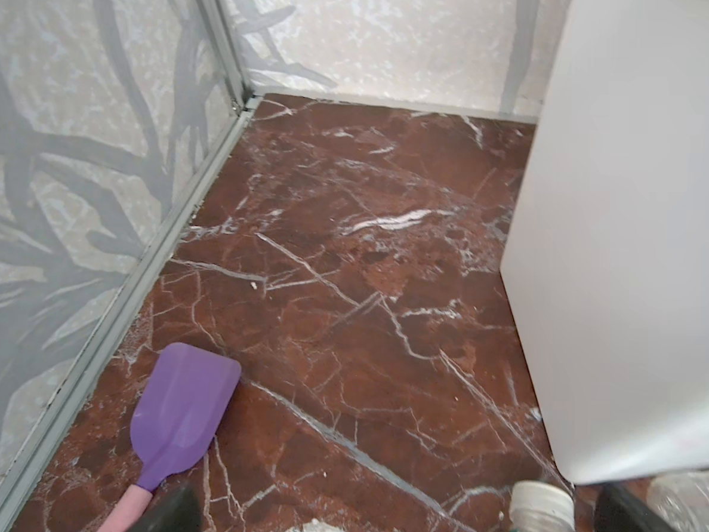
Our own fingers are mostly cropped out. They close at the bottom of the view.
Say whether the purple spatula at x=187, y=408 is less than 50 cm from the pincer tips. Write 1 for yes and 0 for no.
1
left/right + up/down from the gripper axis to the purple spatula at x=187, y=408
left by 16.2 cm and down by 13.6 cm
